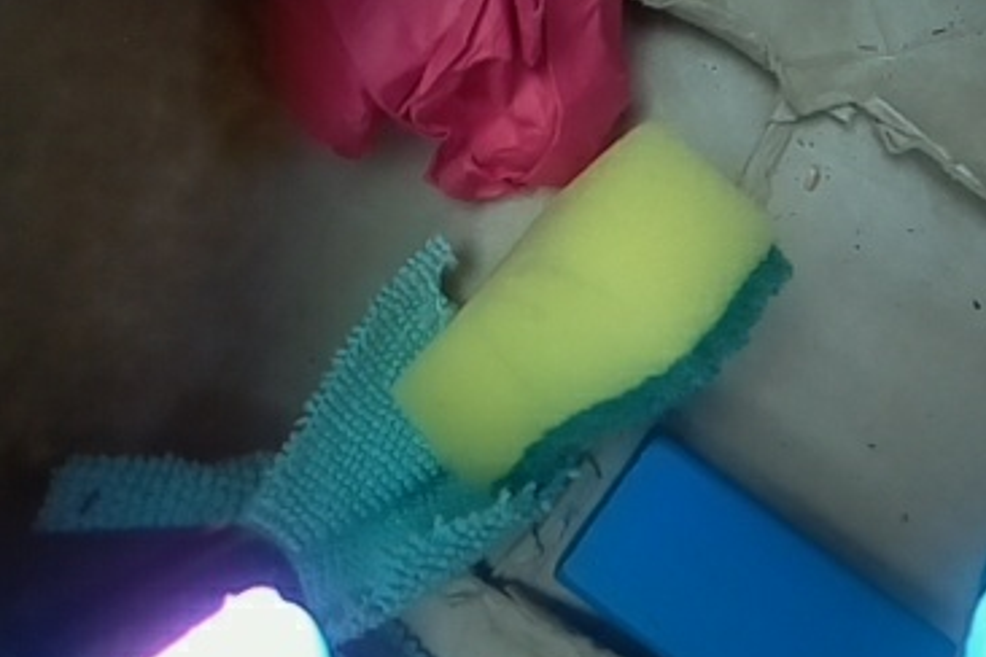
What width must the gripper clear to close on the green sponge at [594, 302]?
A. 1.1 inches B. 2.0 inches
A.
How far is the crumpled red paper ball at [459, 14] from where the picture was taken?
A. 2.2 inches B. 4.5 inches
B.
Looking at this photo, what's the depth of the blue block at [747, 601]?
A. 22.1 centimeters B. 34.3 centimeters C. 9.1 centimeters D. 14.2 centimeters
D.
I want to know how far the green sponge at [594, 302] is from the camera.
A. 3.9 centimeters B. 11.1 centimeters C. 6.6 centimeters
B.
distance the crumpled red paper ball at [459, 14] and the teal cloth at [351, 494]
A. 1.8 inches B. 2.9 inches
B.
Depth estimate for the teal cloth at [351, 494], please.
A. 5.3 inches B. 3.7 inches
A.
